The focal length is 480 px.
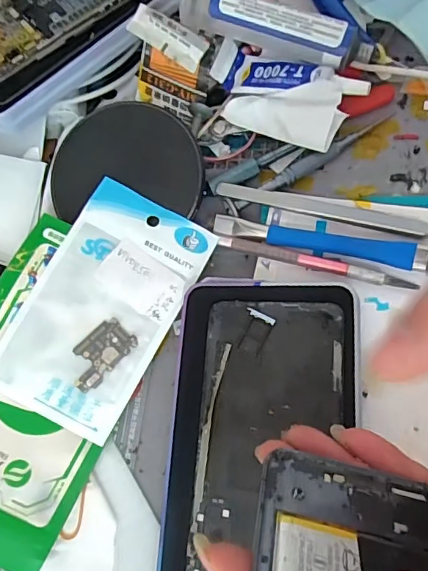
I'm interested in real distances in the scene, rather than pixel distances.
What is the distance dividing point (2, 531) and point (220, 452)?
0.120 meters

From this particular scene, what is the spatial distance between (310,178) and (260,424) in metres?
0.159

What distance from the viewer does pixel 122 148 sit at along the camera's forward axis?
310mm

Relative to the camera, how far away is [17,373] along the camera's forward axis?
0.269 meters

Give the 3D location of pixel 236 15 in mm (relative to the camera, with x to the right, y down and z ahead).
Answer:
(13, -162, 299)

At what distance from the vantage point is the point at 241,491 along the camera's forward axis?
24.2 centimetres

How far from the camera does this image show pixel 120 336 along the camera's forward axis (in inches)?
10.99

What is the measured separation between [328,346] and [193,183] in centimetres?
12.7

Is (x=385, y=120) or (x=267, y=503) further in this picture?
(x=385, y=120)

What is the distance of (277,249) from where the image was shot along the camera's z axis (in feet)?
0.941

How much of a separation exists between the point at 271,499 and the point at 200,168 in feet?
0.661

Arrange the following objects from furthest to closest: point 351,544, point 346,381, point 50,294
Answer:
point 50,294 > point 346,381 > point 351,544

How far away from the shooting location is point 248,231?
296mm

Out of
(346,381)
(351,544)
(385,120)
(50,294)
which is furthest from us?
(385,120)

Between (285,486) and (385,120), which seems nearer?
(285,486)

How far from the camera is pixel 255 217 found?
31.4 cm

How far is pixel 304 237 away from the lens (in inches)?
11.17

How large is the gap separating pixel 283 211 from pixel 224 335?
0.086 meters

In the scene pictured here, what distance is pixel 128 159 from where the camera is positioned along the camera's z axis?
1.013ft

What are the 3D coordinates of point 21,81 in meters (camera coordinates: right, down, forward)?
(-0.121, -0.128, 0.310)

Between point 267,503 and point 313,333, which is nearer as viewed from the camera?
point 267,503

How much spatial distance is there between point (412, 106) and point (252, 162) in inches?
4.35

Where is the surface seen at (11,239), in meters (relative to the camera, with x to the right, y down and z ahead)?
(-0.131, -0.030, 0.314)
